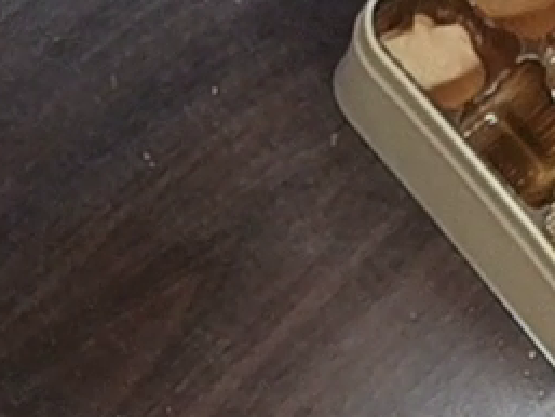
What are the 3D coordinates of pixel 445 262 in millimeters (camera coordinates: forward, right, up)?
(274, 65, -20)

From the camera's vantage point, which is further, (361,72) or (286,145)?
(286,145)

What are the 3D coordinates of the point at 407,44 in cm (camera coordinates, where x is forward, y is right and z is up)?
(25.6, 4.6, 6.0)

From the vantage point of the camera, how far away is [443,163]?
23.9 centimetres

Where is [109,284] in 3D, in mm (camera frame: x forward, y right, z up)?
(262, -62, -27)

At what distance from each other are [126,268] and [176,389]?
4.8cm

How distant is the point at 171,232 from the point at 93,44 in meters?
0.083

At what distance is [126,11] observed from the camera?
0.285m

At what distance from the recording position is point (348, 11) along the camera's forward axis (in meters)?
0.293

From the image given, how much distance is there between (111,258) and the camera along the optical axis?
0.264 meters

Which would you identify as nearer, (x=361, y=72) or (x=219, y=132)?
(x=361, y=72)

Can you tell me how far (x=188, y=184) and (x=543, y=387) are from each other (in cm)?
15.9

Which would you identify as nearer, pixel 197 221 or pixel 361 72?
pixel 361 72

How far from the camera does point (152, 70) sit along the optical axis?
281 millimetres

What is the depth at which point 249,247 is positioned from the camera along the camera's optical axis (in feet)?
0.883

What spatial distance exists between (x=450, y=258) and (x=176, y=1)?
150 millimetres

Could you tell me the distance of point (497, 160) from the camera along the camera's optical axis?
278 mm

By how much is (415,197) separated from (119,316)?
0.394ft

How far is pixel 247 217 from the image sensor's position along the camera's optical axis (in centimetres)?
27.1

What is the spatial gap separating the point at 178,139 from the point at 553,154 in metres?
0.145

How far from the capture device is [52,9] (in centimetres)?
28.3
